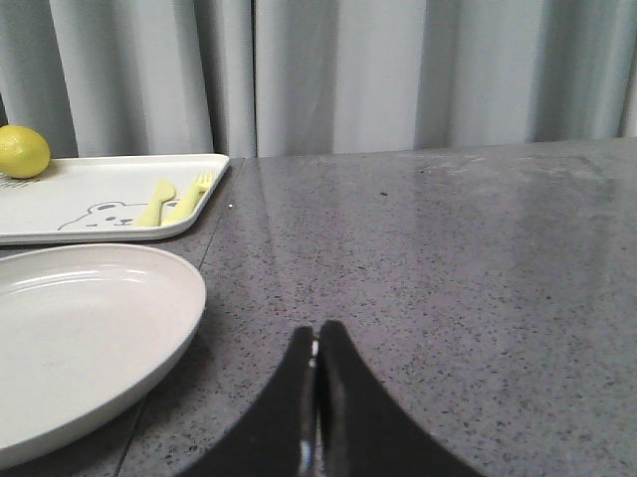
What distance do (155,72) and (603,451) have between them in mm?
647

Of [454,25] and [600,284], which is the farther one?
[454,25]

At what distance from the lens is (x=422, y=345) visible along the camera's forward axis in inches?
11.03

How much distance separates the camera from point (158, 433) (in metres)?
0.228

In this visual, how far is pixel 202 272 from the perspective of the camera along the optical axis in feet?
1.234

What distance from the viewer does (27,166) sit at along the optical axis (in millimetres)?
603

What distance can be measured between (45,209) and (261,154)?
296 millimetres

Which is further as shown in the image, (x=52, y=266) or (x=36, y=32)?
(x=36, y=32)

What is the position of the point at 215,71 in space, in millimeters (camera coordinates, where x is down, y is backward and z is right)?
(-215, -679, -138)

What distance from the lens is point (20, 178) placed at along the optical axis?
2.030 feet

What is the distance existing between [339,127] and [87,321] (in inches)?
19.19

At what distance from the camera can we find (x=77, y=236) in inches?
16.88

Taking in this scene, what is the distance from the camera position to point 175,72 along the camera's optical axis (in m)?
0.661

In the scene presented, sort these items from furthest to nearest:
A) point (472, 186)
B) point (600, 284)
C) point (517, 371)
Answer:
point (472, 186), point (600, 284), point (517, 371)

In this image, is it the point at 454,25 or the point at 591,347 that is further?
the point at 454,25

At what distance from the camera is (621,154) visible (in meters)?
0.643

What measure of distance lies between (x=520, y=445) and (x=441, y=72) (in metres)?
0.582

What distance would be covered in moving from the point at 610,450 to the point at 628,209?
1.074 ft

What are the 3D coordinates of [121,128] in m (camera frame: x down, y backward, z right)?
(-0.144, -0.721, -0.283)

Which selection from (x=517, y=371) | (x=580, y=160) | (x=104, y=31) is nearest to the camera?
(x=517, y=371)

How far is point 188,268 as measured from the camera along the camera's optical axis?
1.046 feet

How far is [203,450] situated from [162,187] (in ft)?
1.292

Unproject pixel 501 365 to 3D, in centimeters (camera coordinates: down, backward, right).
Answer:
(7.3, -26.2, 9.9)
